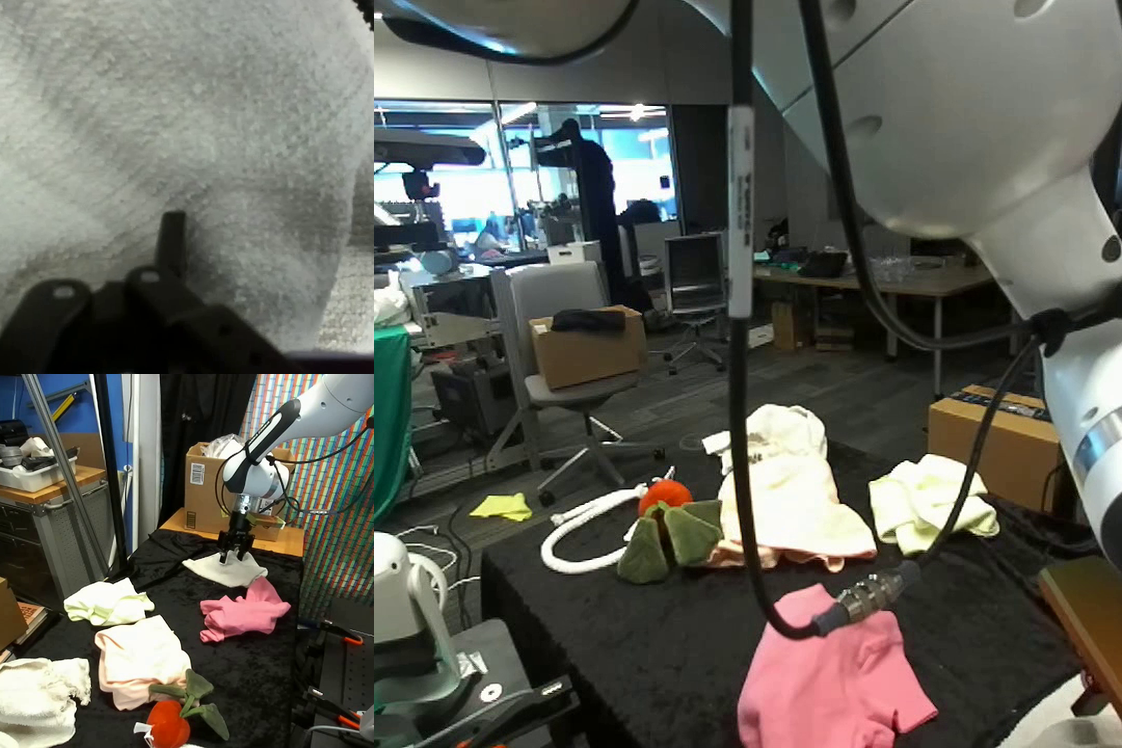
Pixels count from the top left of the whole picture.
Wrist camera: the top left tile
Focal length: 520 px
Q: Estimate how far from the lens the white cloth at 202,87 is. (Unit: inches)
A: 5.9
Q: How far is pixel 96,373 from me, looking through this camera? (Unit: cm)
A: 11.7
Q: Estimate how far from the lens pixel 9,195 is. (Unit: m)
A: 0.149
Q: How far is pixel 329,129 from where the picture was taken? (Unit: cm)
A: 15.6
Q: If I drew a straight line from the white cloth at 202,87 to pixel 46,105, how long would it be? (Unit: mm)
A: 45
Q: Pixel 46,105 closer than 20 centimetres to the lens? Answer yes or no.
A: Yes
